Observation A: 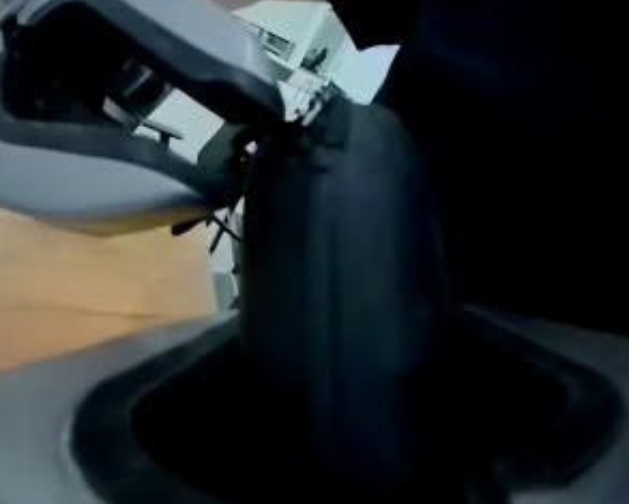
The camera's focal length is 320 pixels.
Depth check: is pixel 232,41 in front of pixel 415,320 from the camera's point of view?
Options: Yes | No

Yes

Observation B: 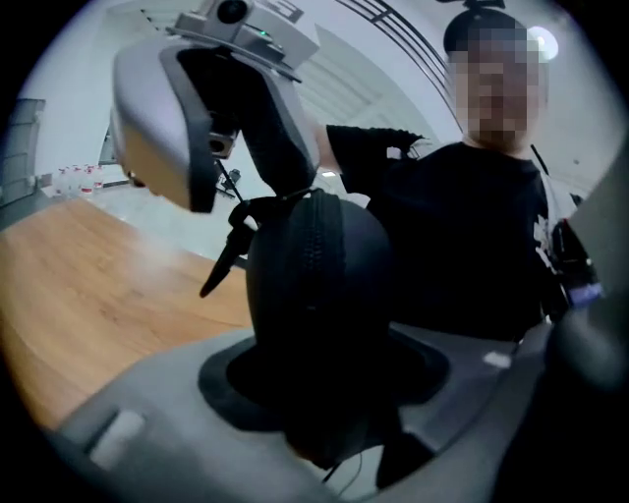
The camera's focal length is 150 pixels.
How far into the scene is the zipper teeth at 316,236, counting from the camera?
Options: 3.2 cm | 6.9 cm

6.9 cm

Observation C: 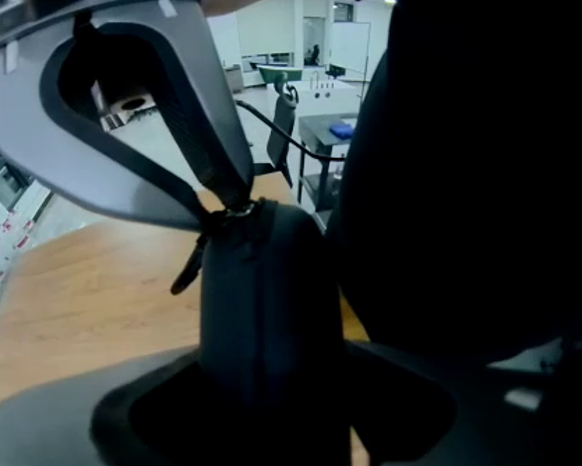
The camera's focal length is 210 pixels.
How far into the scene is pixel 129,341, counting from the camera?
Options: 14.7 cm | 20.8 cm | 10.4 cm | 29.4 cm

29.4 cm

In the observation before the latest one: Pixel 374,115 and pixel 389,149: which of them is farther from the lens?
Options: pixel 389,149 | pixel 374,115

pixel 374,115

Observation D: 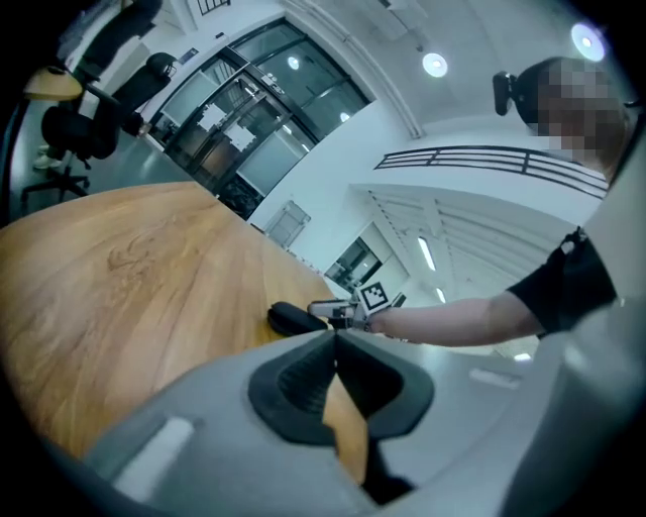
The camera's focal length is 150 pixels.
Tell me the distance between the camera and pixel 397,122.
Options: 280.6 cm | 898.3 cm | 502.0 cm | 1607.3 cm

280.6 cm

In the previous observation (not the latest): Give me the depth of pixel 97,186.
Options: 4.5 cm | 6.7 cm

4.5 cm

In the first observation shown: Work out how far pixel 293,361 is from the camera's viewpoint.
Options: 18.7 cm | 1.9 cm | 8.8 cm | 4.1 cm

8.8 cm

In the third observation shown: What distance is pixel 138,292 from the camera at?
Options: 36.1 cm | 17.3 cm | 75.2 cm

36.1 cm

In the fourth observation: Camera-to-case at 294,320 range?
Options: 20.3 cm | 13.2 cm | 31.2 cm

31.2 cm

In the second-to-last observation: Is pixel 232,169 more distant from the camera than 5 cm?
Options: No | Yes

Yes

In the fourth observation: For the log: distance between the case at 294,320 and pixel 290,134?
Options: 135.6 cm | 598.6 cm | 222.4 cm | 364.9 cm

364.9 cm

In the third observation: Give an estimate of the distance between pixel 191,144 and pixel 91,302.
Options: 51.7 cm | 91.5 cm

51.7 cm

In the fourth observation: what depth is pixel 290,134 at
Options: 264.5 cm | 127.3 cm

264.5 cm

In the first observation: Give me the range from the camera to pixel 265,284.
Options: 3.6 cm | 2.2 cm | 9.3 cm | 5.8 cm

9.3 cm

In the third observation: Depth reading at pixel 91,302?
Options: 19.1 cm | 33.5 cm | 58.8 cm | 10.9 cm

33.5 cm

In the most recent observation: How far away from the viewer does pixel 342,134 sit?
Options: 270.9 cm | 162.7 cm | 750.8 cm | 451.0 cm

270.9 cm

